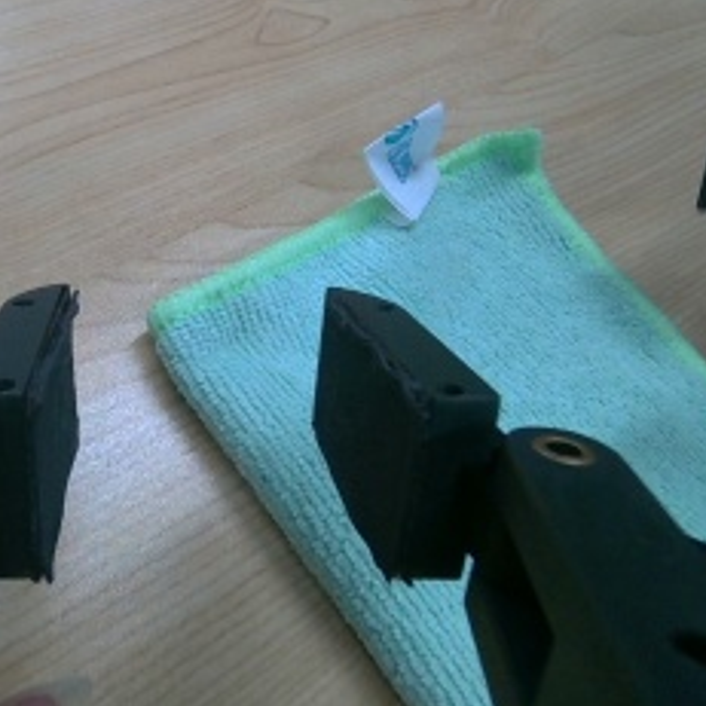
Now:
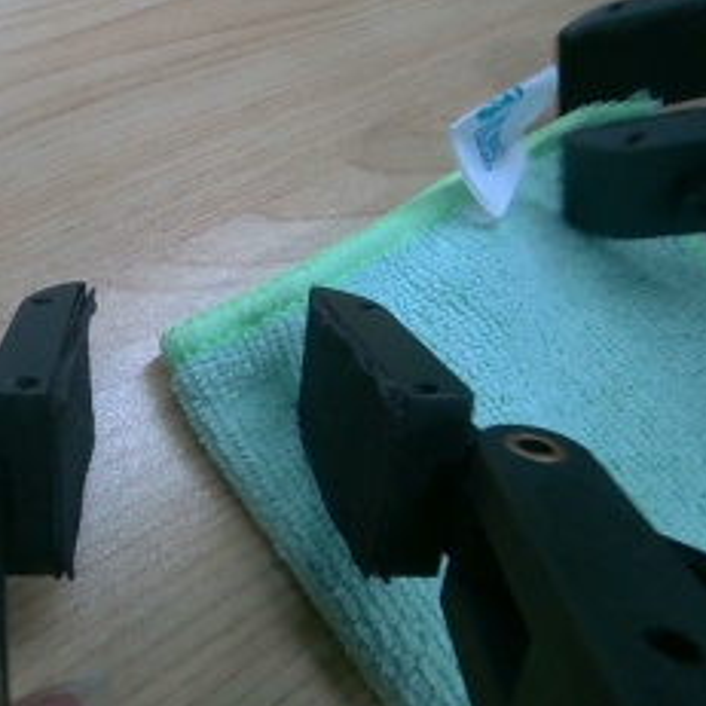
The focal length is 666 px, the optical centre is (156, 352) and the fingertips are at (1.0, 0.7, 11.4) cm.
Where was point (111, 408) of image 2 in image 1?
[107, 372]
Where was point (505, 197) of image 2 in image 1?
[420, 204]
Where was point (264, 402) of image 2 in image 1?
[228, 358]
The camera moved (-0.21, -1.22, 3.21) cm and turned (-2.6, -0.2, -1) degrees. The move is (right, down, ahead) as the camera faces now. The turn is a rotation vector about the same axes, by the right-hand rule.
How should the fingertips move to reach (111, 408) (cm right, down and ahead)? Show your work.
Same point in image 1: (107, 372)
Lens distortion: small
Without the rotation = (107, 372) rotated by (2.6, 0.2, 1) degrees = (109, 341)
Parallax in y = 341 - 408 = -67 px
Pixels from centre = 341 - 352 = -11 px
Depth = (focal length · move down - pixels from centre · move ahead) / parallax = (666 · (-1.22) - (-11) · 3.21) / (-67) = (-812.52 - (-35.31)) / (-67) = -777.21 / (-67) = 11.6 cm
Right of the camera = (x - centre x) · depth / focal length = (111 - 156) · 11.6 / 666 = -0.8 cm
Down from the camera = (y - centre y) · depth / focal length = (408 - 352) · 11.6 / 666 = 1.0 cm
From the fingertips = (right, down, depth) - fingertips = (-0.8, 1.0, 11.6) - (1.0, 0.7, 11.4) = (-1.8, 0.3, 0.2) cm
Would closing now pinch that exact spot? yes
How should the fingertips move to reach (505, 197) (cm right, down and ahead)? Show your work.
Same point in image 1: (420, 204)
Lens distortion: small
Without the rotation = (420, 204) rotated by (2.6, 0.2, 1) degrees = (428, 176)
Parallax in x = 428 - 505 = -77 px
Pixels from centre = 428 - 156 = 272 px
Depth = (focal length · move right - pixels from centre · move ahead) / parallax = (666 · (-0.21) - 272 · 3.21) / (-77) = (-139.86 - 873.12) / (-77) = -1012.98 / (-77) = 13.2 cm
Right of the camera = (x - centre x) · depth / focal length = (505 - 156) · 13.2 / 666 = 6.9 cm
Down from the camera = (y - centre y) · depth / focal length = (197 - 352) · 13.2 / 666 = -3.1 cm
From the fingertips = (right, down, depth) - fingertips = (6.9, -3.1, 13.2) - (1.0, 0.7, 11.4) = (5.9, -3.8, 1.8) cm
Would closing now pinch that exact spot? no
